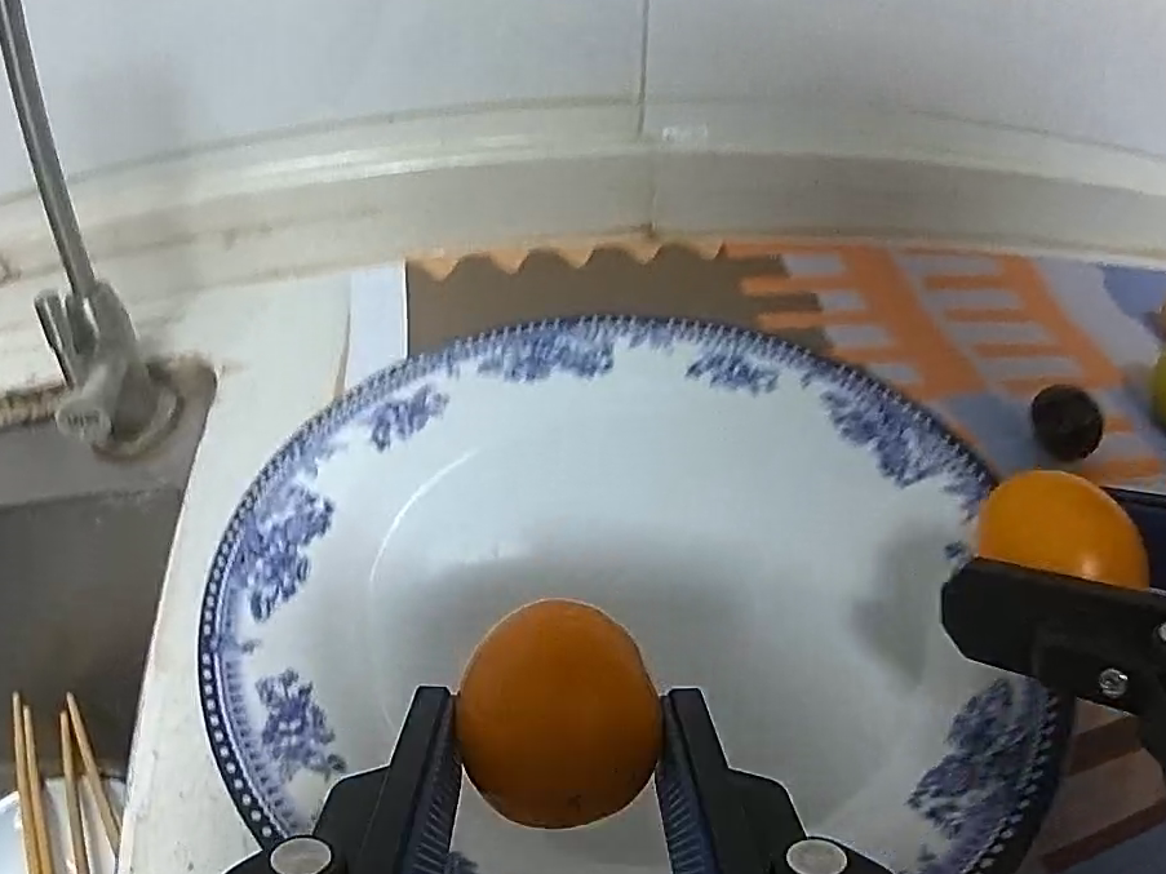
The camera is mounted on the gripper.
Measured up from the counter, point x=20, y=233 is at 4.4 cm.
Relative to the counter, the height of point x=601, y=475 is 0.0 cm.
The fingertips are 3.8 cm off the counter.
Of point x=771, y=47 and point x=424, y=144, point x=771, y=47 is higher.
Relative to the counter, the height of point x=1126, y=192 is 3.4 cm.
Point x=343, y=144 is 5.0 cm above the counter.
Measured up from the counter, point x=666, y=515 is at 0.0 cm.
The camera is 15.6 cm above the counter.
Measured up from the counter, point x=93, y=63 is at 10.9 cm.
